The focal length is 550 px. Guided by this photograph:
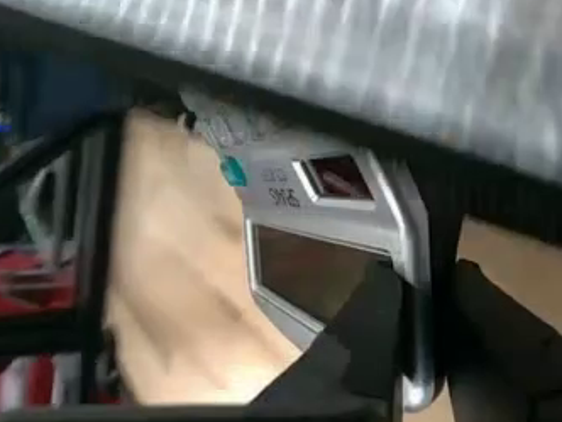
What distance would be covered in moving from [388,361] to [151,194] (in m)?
0.43

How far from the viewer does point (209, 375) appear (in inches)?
13.80

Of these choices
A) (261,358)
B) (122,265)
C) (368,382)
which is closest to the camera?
(368,382)

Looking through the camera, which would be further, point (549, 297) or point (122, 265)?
point (122, 265)

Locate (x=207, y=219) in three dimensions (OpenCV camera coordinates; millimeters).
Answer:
(-45, 5, 363)

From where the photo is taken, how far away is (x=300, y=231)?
0.13 meters

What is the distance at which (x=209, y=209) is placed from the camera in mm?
361

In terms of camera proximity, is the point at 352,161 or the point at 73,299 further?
the point at 73,299

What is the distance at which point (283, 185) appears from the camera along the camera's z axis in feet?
0.42

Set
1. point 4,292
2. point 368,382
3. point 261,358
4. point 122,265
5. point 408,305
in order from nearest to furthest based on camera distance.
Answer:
point 368,382
point 408,305
point 261,358
point 122,265
point 4,292

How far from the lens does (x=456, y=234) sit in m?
0.10

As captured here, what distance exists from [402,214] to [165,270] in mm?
359

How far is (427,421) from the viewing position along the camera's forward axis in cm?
18.1

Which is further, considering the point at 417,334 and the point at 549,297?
the point at 549,297

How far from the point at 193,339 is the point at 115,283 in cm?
21.3

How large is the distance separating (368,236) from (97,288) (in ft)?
1.73

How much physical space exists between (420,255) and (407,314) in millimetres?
11

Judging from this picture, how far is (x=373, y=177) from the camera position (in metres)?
0.10

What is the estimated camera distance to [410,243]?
9.4 cm

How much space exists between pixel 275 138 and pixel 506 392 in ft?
0.25

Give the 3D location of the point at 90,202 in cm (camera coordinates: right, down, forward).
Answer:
(-18.4, -0.9, 58.4)

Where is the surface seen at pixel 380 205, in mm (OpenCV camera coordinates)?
(18, -1, 98)

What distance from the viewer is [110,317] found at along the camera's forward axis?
1.887ft
